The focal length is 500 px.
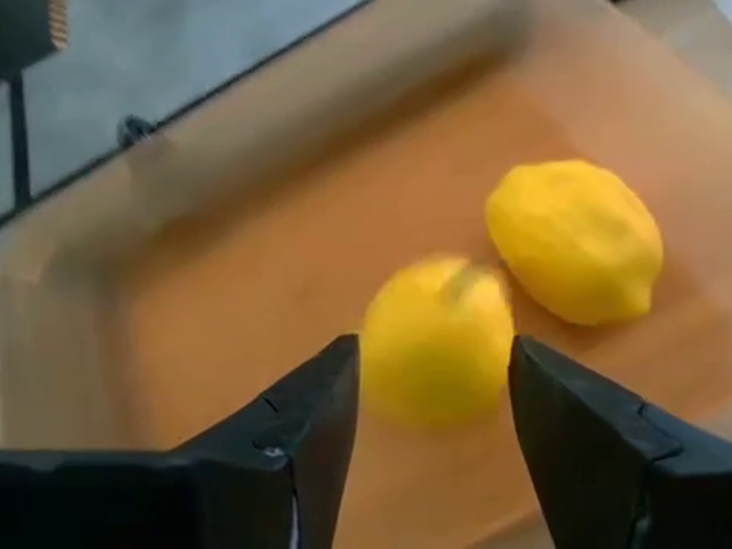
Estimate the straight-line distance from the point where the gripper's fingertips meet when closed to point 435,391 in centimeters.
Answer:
4.6

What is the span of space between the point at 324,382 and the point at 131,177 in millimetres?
187

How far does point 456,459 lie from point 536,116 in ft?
0.53

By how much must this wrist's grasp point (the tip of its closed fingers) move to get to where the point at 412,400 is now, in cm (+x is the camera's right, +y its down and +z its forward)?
(0.1, 1.9, 4.5)

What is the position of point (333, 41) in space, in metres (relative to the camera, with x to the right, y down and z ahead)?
(-0.014, -0.098, 0.208)

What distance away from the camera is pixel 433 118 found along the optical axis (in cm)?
25.0

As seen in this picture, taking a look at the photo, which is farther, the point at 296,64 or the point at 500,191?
the point at 296,64

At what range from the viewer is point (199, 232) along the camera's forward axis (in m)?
0.26

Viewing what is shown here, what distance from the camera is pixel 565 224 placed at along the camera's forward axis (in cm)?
15.7

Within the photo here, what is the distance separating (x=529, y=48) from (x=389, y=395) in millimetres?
189

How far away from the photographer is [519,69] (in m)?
0.25

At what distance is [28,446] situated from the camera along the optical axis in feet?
0.59

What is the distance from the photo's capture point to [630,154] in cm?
21.1

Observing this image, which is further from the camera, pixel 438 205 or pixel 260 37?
pixel 260 37

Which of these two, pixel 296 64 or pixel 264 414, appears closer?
pixel 264 414

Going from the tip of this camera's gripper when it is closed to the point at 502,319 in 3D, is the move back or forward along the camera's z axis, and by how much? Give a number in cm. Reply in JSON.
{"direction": "forward", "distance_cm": 4.3}

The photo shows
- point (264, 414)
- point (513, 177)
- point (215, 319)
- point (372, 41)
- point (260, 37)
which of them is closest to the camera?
point (264, 414)

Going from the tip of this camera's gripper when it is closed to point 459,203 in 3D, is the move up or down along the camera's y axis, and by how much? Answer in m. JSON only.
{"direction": "up", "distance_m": 0.053}

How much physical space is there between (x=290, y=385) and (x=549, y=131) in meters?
0.20

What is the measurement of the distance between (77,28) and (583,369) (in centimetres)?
237.8

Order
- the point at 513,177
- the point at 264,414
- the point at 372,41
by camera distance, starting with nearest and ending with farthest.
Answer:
1. the point at 264,414
2. the point at 513,177
3. the point at 372,41

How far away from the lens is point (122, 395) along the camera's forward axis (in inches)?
9.39

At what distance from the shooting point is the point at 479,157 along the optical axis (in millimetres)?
233

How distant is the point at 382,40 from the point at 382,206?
2.87 inches

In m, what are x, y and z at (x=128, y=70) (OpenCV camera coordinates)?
(-0.808, -0.694, 1.706)

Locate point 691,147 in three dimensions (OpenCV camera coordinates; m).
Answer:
(0.139, -0.054, 0.205)

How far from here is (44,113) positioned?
1.76 meters
